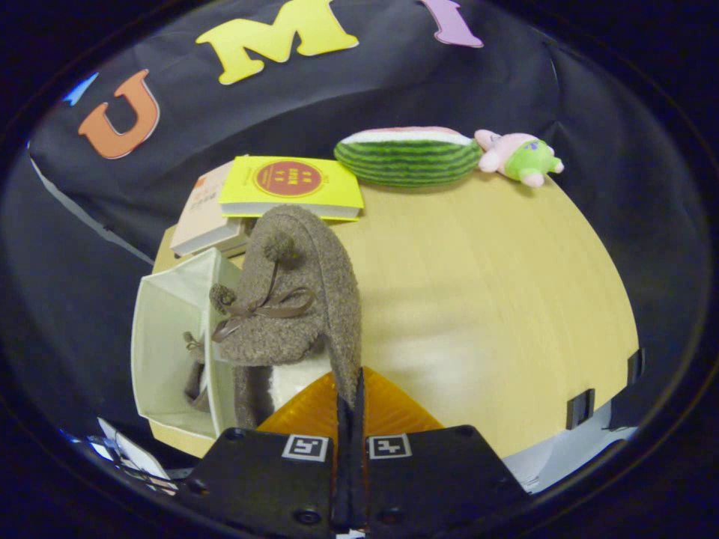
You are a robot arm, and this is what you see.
> How far is the storage box at (173, 344) away from the striped plush watermelon slice at (407, 157)? Use a full sentence.
A straight line from the storage box at (173, 344) to the striped plush watermelon slice at (407, 157) would be 57.5 centimeters long.
> Kindly provide the distance between the spot at pixel (152, 364) and the pink-and-green plush toy at (520, 157). Use a full sentence.
The real-world distance between the spot at pixel (152, 364) and the pink-and-green plush toy at (520, 157) is approximately 79.7 centimeters.
> The storage box at (173, 344) farther than the spot at pixel (416, 412) by? Use a full sentence.
The storage box at (173, 344) is farther from the camera than the spot at pixel (416, 412) by 23.9 centimeters.
> Which is more close to camera, the shoe at (195, 374) or the spot at pixel (432, 424)? Use a full sentence.
The shoe at (195, 374) and the spot at pixel (432, 424) differ in depth, and the closer of them is the spot at pixel (432, 424).
> Who's farther from the camera here, the striped plush watermelon slice at (407, 157) or the spot at pixel (306, 170)? Use a full sentence.
Comparing how far the striped plush watermelon slice at (407, 157) and the spot at pixel (306, 170) are from the camera, the farther is the spot at pixel (306, 170).
